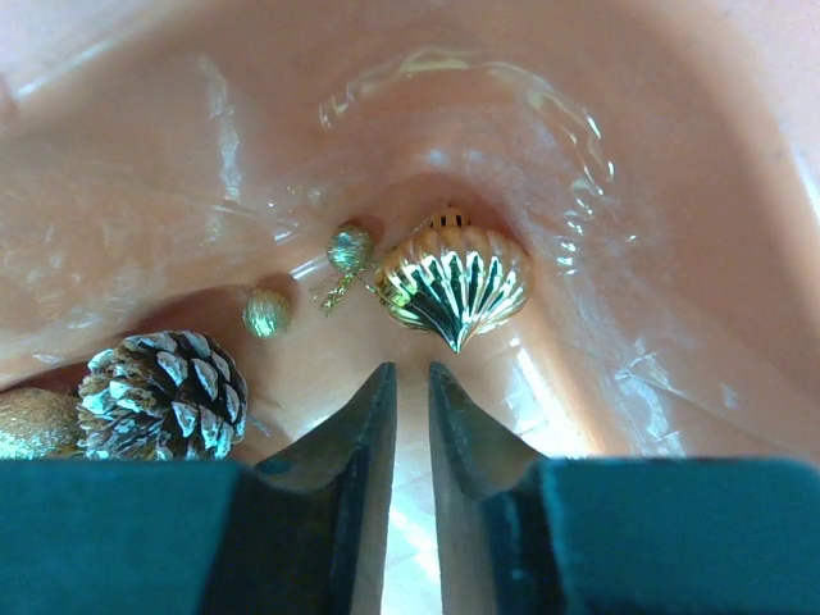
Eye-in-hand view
Determine whether the gold shell at (454, 282) is wider than 2 centimetres. Answer: Yes
What's the small gold bead at (265, 314)'s width, in cm? Number only. Answer: 1.3
What's the depth to the small gold bead at (265, 314), in cm? Number only. Answer: 14.2
